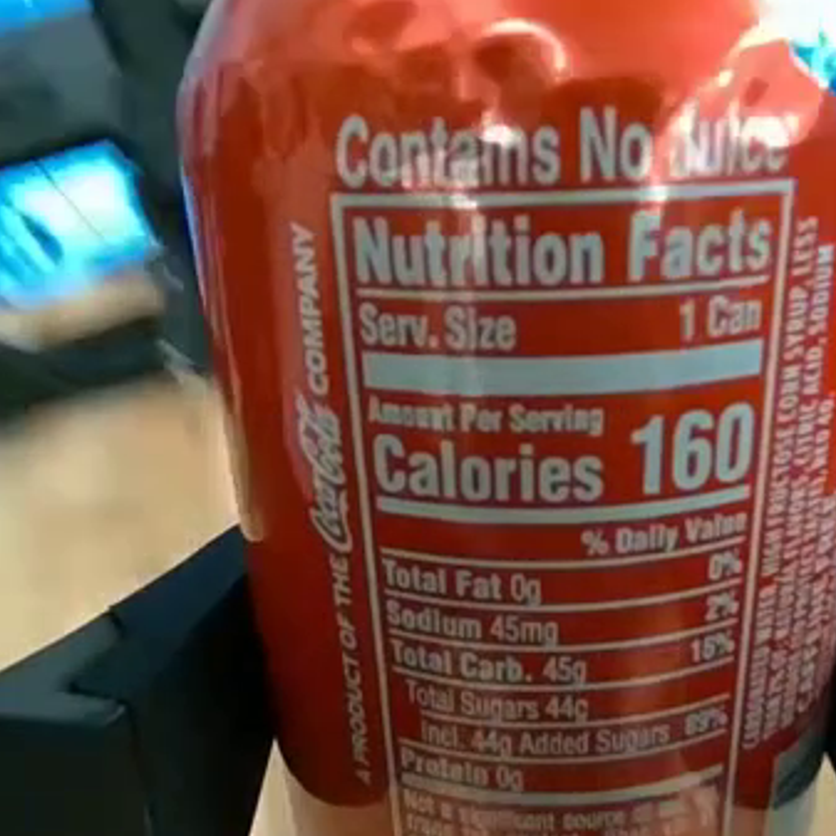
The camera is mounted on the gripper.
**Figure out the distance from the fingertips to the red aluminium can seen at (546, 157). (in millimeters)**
Something like 66 millimeters.

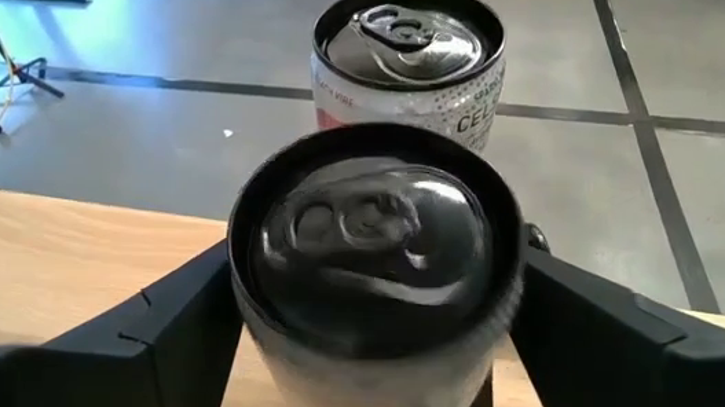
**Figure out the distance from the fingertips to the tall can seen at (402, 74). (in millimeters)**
Something like 44 millimeters.

